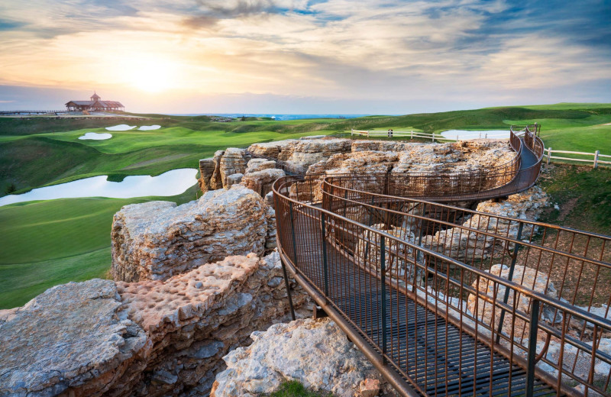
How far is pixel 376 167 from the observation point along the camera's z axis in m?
20.3

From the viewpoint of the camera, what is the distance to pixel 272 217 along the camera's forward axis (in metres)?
12.7

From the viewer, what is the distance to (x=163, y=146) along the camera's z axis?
166ft

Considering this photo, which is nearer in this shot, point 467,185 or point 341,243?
point 341,243

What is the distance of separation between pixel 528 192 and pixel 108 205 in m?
30.1

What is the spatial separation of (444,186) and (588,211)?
6.11 meters

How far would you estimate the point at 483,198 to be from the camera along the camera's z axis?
14.1 meters

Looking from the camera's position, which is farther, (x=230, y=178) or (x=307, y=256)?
(x=230, y=178)

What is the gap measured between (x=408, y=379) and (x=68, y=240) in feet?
78.6

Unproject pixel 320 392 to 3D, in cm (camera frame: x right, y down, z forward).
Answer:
(20, 263, 425)

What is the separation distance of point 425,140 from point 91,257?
29.6 m

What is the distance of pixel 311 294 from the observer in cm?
503

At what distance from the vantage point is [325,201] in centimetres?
801

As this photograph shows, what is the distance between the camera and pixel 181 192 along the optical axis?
1309 inches

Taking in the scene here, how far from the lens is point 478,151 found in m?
22.2

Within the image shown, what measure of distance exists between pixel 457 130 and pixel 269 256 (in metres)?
38.8

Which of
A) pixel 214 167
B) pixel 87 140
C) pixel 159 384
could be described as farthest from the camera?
pixel 87 140

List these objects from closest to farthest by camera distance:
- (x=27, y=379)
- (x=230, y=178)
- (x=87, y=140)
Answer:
(x=27, y=379)
(x=230, y=178)
(x=87, y=140)

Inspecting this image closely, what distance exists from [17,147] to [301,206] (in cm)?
7545

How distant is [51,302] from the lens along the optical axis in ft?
21.0

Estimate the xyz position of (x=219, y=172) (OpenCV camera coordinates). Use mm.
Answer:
(-8318, -2477, 30312)

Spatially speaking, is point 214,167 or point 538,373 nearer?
point 538,373

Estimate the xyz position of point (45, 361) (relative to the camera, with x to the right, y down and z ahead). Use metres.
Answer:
(-4.18, 2.62, 5.04)
